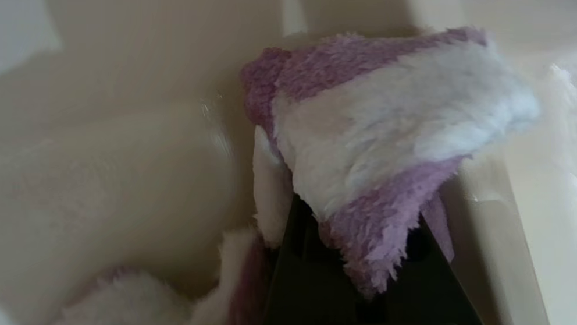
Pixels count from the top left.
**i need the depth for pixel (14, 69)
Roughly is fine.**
That's 13 cm.

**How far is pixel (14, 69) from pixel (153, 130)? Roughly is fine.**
Roughly 5 cm in a straight line.

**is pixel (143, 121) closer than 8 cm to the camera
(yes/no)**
No

